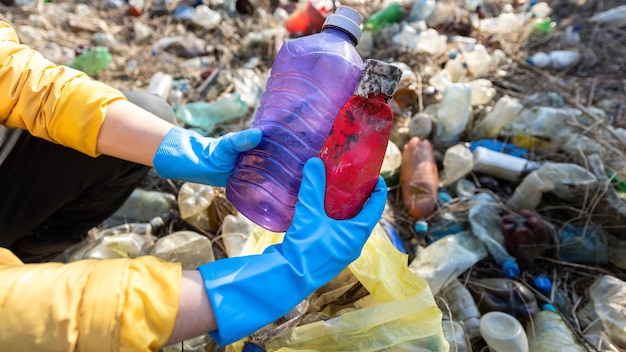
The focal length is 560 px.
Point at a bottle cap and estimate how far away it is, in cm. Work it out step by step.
Position in the image: (378, 79)
Edges: (354, 89), (401, 71)
Apparent span = √((401 - 354)² + (89 - 71)²) = 50 px
Physical span ≈ 5.0 cm
Depth = focal length · physical span / apparent span = 560 · 5.0 / 50 = 56.0 cm
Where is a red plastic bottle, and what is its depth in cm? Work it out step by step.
Position in the image: (359, 141)
Edges: (337, 219), (381, 61)
Apparent span = √((381 - 337)² + (219 - 61)²) = 164 px
Physical span ≈ 16.8 cm
Depth = focal length · physical span / apparent span = 560 · 16.8 / 164 = 57.4 cm
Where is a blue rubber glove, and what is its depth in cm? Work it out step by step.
Position in the image: (288, 261)
Edges: (210, 333), (384, 181)
Apparent span = √((384 - 210)² + (333 - 181)²) = 231 px
Physical span ≈ 22.6 cm
Depth = focal length · physical span / apparent span = 560 · 22.6 / 231 = 54.8 cm
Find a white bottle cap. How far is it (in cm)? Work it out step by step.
Position in the image: (346, 22)
Edges: (331, 14), (360, 30)
Apparent span = √((360 - 331)² + (30 - 14)²) = 33 px
Physical span ≈ 3.7 cm
Depth = focal length · physical span / apparent span = 560 · 3.7 / 33 = 62.8 cm
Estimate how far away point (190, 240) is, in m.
0.862
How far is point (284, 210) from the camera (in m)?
0.638
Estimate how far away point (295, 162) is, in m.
0.641
